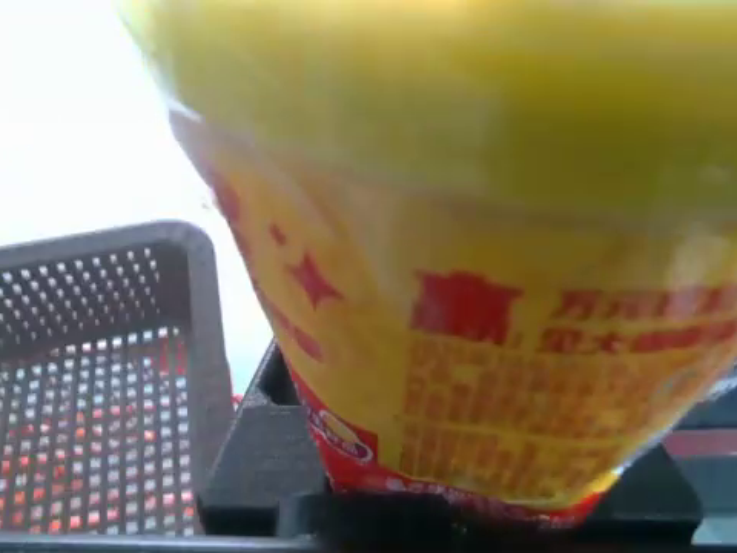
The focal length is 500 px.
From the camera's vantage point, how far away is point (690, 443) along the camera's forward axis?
594mm

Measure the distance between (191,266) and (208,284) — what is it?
1.8cm

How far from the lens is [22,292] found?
1.061 feet

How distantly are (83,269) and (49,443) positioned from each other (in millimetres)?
113

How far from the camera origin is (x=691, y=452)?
58.8 cm

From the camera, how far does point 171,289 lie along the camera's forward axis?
0.338 m

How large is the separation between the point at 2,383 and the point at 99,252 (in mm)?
120

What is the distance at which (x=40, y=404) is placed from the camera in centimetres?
33.2

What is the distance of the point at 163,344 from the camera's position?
352mm

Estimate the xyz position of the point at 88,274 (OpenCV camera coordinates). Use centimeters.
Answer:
(-18.1, -0.1, 32.6)

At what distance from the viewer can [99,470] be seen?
31.0 cm

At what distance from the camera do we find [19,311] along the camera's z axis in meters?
0.331

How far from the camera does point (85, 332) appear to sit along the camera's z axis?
1.150 feet

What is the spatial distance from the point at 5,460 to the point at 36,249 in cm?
13.4

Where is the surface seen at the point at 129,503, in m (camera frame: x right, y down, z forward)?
(-0.144, 0.137, 0.300)

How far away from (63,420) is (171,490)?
0.090 meters

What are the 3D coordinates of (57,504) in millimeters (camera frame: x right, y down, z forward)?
(-187, 138, 300)

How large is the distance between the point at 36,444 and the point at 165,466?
0.284 feet
